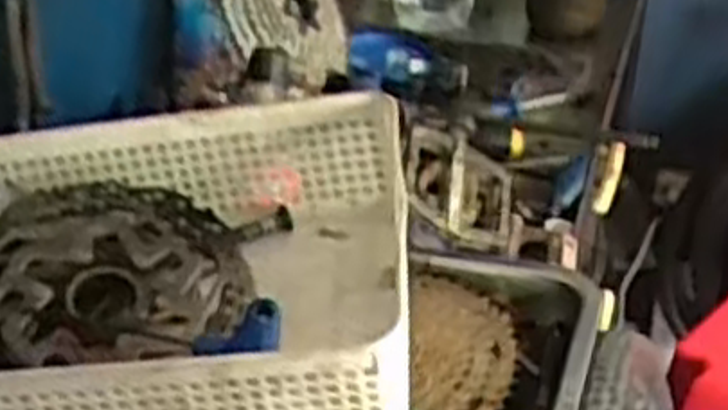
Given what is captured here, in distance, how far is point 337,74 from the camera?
1.227 m

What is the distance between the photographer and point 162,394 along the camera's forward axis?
2.100 feet

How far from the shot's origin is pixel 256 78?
88.1cm

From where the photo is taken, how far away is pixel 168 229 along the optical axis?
0.763 m

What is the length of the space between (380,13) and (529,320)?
667 mm

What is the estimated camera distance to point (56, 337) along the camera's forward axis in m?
0.708

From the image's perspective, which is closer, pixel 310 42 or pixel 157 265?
pixel 157 265

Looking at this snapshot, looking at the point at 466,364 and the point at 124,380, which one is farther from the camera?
the point at 466,364

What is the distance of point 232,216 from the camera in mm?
851

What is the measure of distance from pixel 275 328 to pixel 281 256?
9.8cm

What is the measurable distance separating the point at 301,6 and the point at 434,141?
26.9cm

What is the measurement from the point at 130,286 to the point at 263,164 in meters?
0.129

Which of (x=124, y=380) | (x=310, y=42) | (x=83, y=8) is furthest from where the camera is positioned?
(x=310, y=42)

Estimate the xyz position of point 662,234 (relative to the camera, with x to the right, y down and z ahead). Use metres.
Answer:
(0.496, 0.049, 2.092)

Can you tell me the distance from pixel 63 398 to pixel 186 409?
0.061 meters

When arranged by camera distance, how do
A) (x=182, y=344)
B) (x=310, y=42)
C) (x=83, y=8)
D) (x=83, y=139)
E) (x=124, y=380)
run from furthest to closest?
(x=310, y=42) → (x=83, y=8) → (x=83, y=139) → (x=182, y=344) → (x=124, y=380)

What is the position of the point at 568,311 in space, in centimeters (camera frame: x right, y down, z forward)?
(13.4, 7.0, 82.3)

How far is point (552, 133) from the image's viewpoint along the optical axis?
3.793ft

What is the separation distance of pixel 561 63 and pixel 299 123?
1.849 ft

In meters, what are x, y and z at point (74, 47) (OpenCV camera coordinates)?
(-0.235, -0.127, 1.053)

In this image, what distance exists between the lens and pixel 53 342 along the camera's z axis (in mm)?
706

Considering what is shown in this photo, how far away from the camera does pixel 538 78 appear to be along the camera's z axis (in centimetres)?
124.1
